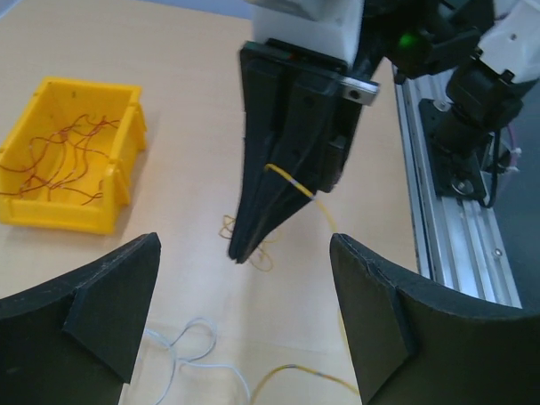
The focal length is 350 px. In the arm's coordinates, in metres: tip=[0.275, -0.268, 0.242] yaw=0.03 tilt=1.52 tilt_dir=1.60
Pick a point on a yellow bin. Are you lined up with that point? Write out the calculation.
Yellow bin: at (64, 163)
Spot straight below the gripper: (235, 359)
Gap right in the image: about -0.224 m
Gap up in the image: about 0.222 m
Image right, in the arm's axes = (cos(yaw), sin(yaw)) = (cos(0.03), sin(0.03)) = (1.000, 0.030)
Image up, in the arm's axes = (-sin(yaw), cos(yaw)) = (-0.030, 1.000)
Move = gap right * image right + gap up * image up = -0.224 * (1.000, 0.030) + 0.222 * (-0.030, 1.000) = (-0.231, 0.215) m
New position = tip + move = (0.275, -0.268) + (-0.231, 0.215) = (0.044, -0.053) m
Distance to move = sqrt((-0.231)^2 + 0.215^2) = 0.316 m
Lined up (within 0.02 m)? 0.316 >= 0.02, so no
